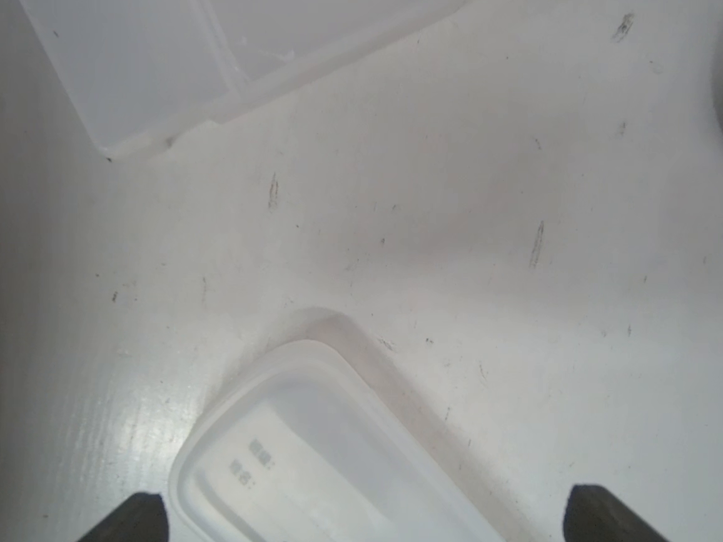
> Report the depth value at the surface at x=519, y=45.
The distance between the lens and the surface at x=519, y=45 is 15.4 cm.
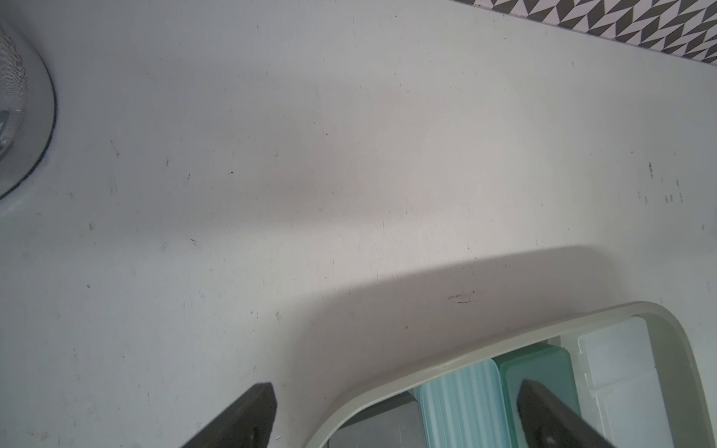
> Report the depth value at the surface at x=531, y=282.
The distance between the lens and the surface at x=531, y=282 is 25.6 cm.
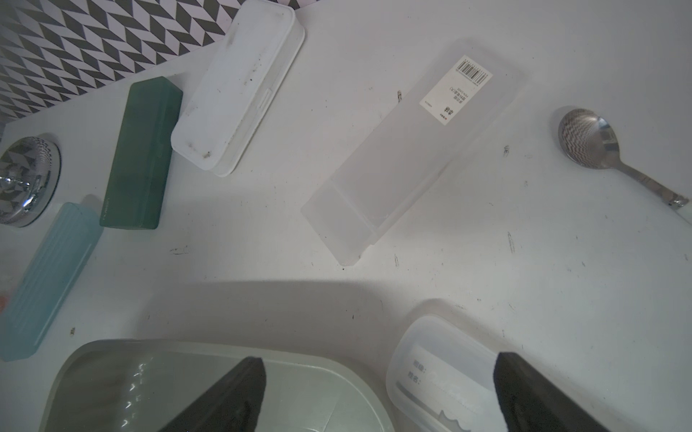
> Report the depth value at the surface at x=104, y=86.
The distance between the lens and the surface at x=104, y=86 is 41.0 cm.
